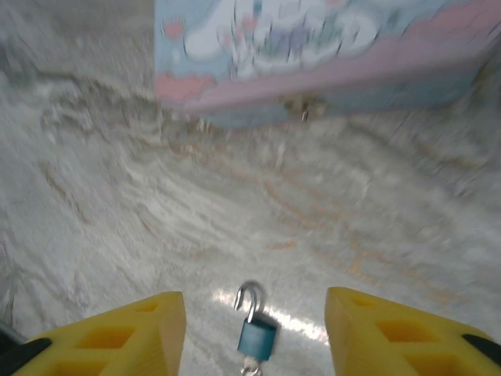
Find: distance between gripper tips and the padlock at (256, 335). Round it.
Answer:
About 15 centimeters
